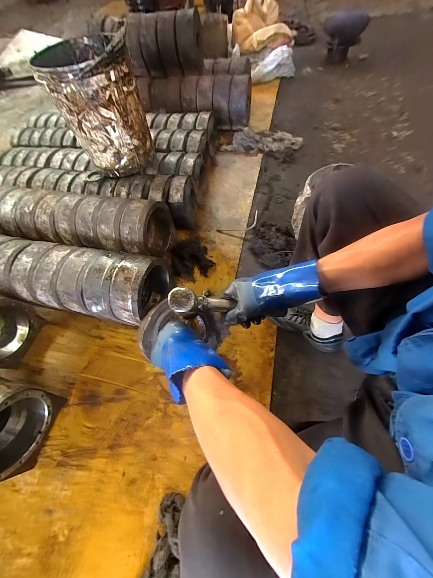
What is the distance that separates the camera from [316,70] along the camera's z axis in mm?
1827

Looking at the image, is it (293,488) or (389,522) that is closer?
(389,522)

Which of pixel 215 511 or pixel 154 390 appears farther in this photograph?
pixel 154 390

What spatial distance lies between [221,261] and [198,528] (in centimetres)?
80.8

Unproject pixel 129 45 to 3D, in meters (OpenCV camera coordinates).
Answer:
(-0.469, -1.311, 1.262)

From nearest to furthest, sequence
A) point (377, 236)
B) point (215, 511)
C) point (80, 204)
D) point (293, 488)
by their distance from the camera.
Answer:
point (293, 488) → point (215, 511) → point (377, 236) → point (80, 204)

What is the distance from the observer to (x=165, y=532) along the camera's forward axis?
0.523 m

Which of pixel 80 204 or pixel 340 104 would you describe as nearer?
pixel 80 204

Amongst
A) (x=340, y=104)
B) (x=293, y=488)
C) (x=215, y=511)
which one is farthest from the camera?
(x=340, y=104)

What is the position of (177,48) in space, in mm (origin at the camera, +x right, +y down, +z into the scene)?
(-206, -1287, 1253)

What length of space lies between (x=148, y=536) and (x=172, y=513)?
0.287 feet

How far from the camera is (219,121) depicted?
138.3 centimetres

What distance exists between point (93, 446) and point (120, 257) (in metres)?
0.577

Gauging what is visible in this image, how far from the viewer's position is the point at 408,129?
48.16 inches

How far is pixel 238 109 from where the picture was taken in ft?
4.307

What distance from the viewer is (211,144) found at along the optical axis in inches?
48.34

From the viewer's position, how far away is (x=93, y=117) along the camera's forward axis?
2.546 ft

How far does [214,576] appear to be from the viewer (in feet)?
0.615

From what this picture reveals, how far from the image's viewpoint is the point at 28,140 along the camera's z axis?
4.008ft

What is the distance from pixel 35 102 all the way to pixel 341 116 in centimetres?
234.4

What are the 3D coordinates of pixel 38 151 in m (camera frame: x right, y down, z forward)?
(-0.876, -0.673, 1.136)

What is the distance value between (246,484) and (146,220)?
2.508ft

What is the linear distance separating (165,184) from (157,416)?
0.863 metres
